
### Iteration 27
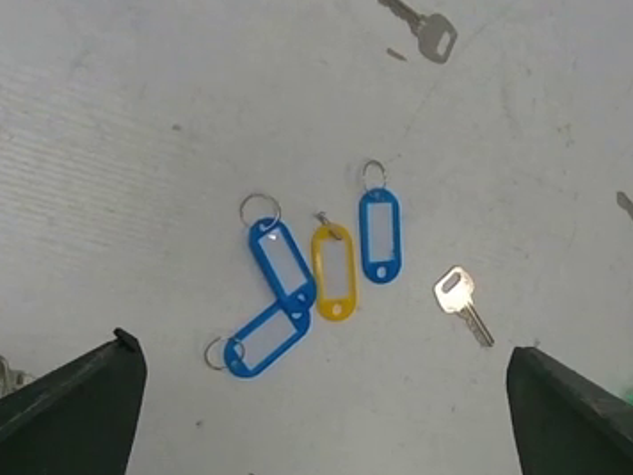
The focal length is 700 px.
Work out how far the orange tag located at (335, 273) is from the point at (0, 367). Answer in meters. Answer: 0.156 meters

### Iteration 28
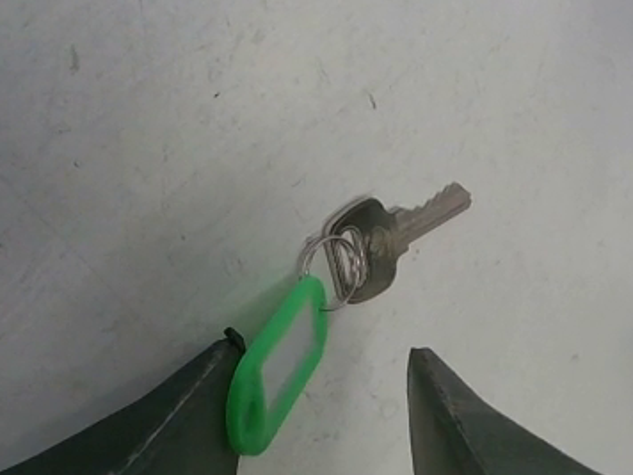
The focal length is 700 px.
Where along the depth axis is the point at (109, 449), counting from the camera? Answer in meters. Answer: 0.089 meters
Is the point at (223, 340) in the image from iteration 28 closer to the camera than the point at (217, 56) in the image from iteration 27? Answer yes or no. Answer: Yes

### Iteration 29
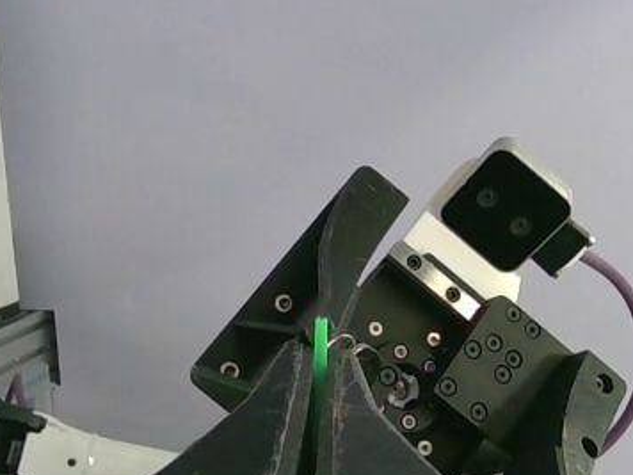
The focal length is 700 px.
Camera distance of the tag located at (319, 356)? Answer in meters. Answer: 0.134 meters

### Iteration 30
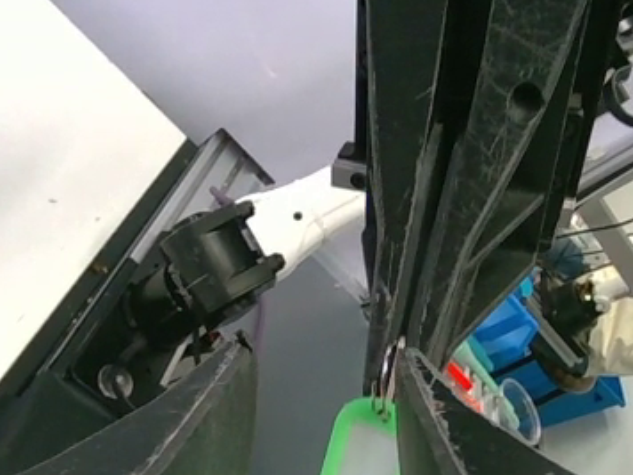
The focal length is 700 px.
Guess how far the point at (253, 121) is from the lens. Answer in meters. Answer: 0.835 meters
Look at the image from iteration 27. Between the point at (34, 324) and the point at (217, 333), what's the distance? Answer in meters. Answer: 0.078 meters
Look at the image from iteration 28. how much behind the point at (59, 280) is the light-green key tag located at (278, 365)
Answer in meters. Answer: 0.021 meters

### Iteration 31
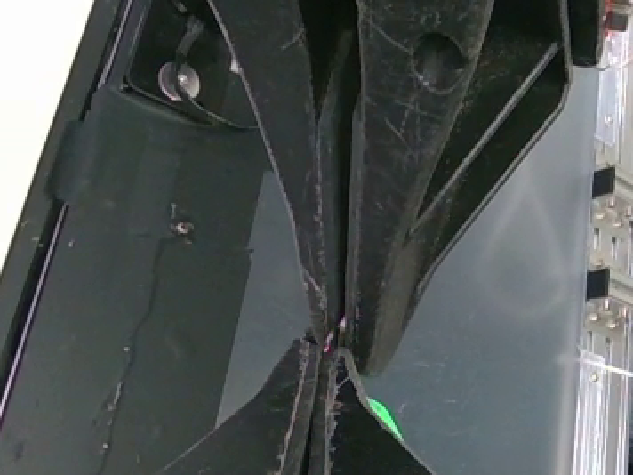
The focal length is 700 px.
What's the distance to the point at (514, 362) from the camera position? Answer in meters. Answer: 0.642 meters

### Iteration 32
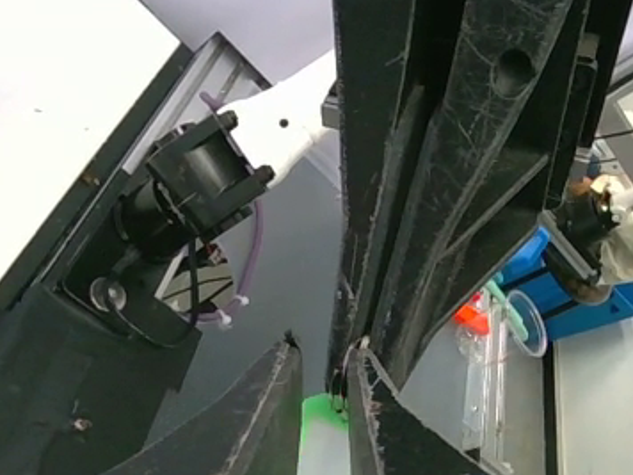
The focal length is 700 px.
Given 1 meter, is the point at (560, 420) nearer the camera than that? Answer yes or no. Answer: No
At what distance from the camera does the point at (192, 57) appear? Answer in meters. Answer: 0.778 meters
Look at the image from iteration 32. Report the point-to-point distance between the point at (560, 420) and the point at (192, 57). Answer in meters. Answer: 2.299 meters
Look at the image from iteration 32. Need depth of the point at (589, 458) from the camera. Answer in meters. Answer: 2.415 meters
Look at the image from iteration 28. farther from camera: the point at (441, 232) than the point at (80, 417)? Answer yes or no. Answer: Yes
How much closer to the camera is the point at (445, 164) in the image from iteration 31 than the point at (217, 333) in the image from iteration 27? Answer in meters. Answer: 0.187 meters
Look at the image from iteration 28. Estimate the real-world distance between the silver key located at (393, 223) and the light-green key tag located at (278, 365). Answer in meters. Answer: 0.052 meters
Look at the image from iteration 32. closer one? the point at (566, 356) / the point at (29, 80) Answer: The point at (29, 80)
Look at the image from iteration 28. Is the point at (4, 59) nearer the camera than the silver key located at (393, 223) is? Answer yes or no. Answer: Yes
